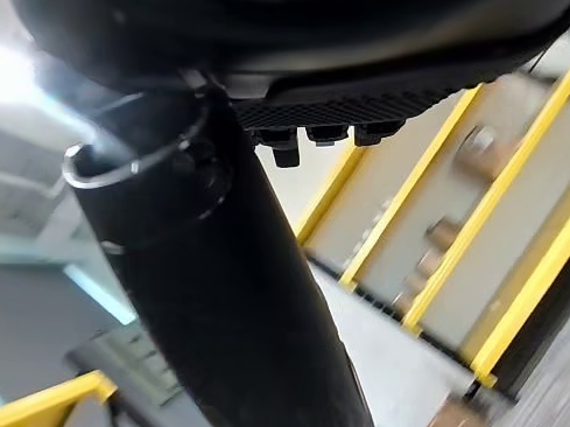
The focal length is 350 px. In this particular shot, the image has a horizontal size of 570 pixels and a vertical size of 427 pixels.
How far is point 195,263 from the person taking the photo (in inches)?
2.49

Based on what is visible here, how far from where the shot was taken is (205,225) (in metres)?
0.062

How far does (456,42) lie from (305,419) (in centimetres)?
8.0

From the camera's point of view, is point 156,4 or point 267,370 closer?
point 156,4

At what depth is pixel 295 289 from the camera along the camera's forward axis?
0.071 metres

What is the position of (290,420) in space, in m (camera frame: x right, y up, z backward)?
(0.001, -0.047, -0.079)

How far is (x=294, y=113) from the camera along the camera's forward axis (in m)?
0.075

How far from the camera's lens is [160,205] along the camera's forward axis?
62 millimetres

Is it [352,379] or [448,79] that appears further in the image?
[352,379]

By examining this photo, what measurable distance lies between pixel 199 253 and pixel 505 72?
6.5 cm

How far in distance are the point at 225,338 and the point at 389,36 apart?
0.196ft

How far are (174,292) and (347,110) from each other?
50mm

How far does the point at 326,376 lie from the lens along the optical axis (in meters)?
0.079

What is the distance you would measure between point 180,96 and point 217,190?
0.67 inches

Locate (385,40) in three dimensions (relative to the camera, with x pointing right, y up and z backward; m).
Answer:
(0.015, 0.026, -0.052)

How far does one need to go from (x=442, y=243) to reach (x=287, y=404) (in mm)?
1780

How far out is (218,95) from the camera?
6.1 centimetres

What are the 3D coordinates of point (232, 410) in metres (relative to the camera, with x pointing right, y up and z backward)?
(-0.011, -0.042, -0.075)

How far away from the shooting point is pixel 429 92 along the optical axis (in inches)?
2.75

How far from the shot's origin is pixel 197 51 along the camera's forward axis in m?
0.053
